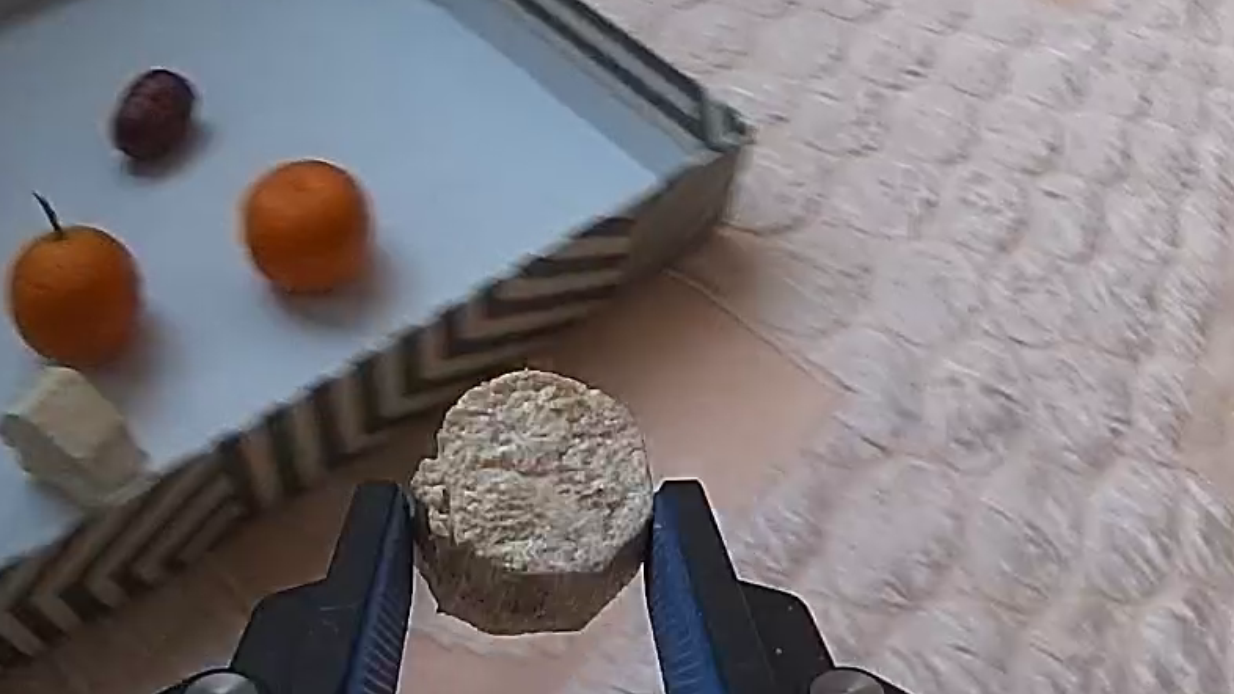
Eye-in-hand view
Making a collage where they overlap and the real depth order is kept, which of the pale crumbly round chunk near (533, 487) or the orange near (306, 219) goes behind?
Answer:
the orange
From which side of the photo should a sideways-moving cover start so that the orange near (306, 219) stays visible longer than the pale crumbly round chunk, left or right?
Answer:
right
If you nudge a selection box from the pale crumbly round chunk to the orange near (306, 219) on this image using arrow keys, do you press left or right?
Answer:
left
To get the pale crumbly round chunk sharp after focusing on the orange near (306, 219), would the focus have to move closer in?
Answer:
yes
Assuming grippers parked at each side edge of the image and the closer one picks things up, will the left gripper pick up the brown fruit near (157, 105)?
Answer:
yes
